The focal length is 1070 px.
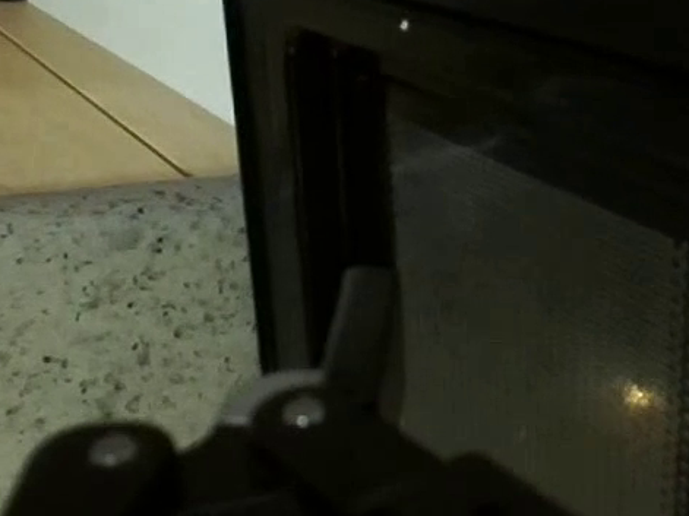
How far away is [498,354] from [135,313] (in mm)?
155

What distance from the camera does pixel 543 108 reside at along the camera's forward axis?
243mm

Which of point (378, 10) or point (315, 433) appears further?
point (378, 10)

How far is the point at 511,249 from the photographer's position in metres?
0.297

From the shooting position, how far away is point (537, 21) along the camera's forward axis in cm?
22.9

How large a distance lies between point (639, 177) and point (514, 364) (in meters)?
0.099

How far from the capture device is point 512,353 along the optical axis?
31.0cm

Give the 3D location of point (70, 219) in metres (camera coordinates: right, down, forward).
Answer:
(-0.094, -0.014, 0.392)

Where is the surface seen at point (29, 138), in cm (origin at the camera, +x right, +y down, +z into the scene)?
(-16.7, -6.6, 60.6)

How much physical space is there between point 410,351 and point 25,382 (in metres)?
0.138

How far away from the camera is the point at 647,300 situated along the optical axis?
0.807ft

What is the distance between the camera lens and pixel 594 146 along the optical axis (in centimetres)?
23.3

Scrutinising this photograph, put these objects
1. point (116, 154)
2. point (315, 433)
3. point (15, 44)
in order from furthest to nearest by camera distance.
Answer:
point (15, 44) → point (116, 154) → point (315, 433)

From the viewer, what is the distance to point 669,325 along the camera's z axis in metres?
0.239

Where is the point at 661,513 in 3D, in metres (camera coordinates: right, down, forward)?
(0.077, 0.062, 0.254)

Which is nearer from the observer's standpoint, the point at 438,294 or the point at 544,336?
the point at 544,336

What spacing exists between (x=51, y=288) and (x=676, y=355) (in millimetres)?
236

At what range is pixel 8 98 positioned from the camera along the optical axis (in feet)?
2.273

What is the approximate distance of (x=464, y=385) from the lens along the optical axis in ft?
1.110

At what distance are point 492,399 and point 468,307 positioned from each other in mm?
29

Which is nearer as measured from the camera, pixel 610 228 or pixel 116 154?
pixel 610 228

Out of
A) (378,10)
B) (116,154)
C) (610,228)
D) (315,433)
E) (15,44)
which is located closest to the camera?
(315,433)
